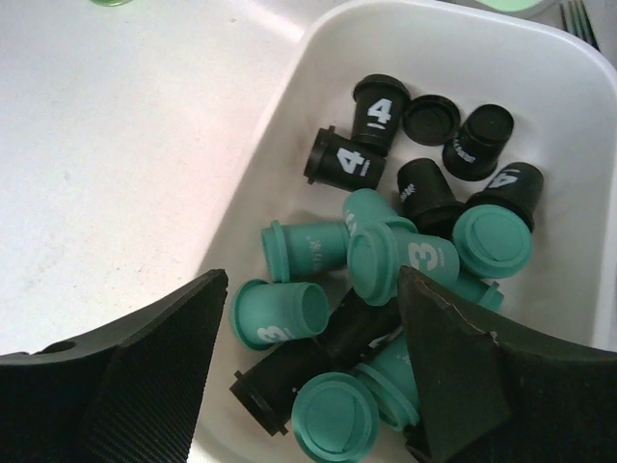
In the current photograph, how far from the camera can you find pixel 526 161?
0.225 meters

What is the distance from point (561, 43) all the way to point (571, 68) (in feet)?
0.044

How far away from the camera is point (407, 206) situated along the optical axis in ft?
0.659

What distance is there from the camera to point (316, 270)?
192 mm

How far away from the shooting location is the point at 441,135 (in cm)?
23.8

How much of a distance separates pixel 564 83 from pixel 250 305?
0.646ft

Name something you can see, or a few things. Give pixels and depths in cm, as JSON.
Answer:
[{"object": "white storage basket", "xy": [569, 106], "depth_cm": 19.8}]

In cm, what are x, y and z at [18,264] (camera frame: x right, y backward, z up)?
(-18.1, -23.2, -1.9)

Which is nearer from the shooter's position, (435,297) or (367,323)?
(435,297)

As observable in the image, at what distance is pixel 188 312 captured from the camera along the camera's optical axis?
0.111m

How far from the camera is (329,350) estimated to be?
17.9 cm

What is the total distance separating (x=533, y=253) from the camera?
0.201 m

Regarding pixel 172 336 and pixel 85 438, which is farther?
pixel 172 336

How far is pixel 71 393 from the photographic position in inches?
2.31

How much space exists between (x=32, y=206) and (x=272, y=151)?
0.173 metres

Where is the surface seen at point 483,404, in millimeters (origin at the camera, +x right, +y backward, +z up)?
(34, -74, -34)

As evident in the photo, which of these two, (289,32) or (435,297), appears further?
(289,32)

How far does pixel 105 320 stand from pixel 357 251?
0.497ft
